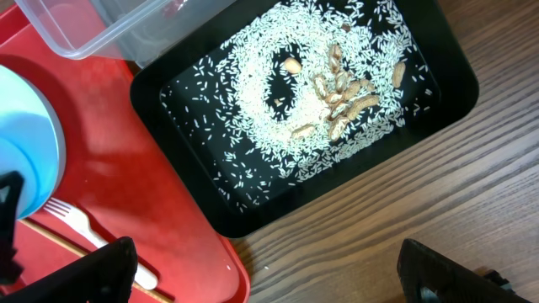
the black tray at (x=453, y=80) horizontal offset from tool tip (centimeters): 17 right
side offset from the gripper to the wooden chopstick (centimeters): 28 left
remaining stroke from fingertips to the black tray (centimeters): 18
